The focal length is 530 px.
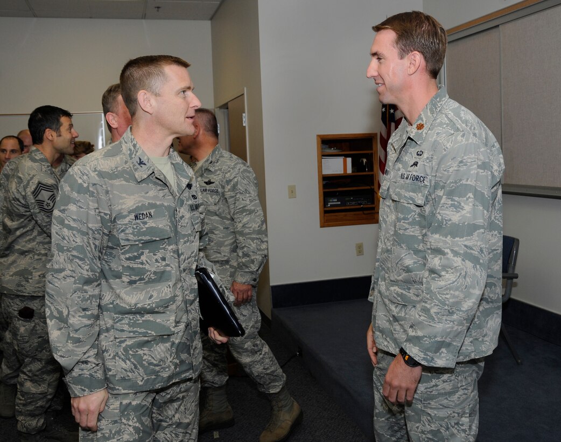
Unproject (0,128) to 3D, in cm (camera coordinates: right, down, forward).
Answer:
(-328, -108, 620)

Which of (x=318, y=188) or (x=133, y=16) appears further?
(x=133, y=16)

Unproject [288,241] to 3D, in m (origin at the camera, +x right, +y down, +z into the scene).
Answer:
(0.07, 0.19, 4.81)

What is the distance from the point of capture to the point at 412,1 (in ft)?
16.0

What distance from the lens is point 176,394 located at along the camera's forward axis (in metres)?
1.78

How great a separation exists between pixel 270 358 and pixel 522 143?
235 centimetres

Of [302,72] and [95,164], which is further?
[302,72]

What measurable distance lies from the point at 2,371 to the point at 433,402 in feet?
9.07

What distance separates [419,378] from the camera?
57.1 inches

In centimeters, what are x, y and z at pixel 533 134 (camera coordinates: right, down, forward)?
(172, -59, 360)

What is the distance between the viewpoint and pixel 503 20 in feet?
12.4

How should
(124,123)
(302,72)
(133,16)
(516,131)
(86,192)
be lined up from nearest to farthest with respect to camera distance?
(86,192) < (124,123) < (516,131) < (302,72) < (133,16)

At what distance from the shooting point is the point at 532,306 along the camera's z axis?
3717 millimetres

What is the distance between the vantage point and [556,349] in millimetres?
3412

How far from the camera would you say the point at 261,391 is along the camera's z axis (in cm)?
288

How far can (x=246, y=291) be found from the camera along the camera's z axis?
2799 mm

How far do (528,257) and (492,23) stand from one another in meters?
1.73

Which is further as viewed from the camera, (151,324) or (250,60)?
(250,60)

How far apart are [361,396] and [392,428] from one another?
1077mm

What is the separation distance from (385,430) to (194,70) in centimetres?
574

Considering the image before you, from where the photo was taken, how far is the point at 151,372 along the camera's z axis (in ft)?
5.39

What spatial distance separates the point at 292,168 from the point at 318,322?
1.40 metres

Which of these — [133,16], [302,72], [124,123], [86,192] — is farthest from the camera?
[133,16]
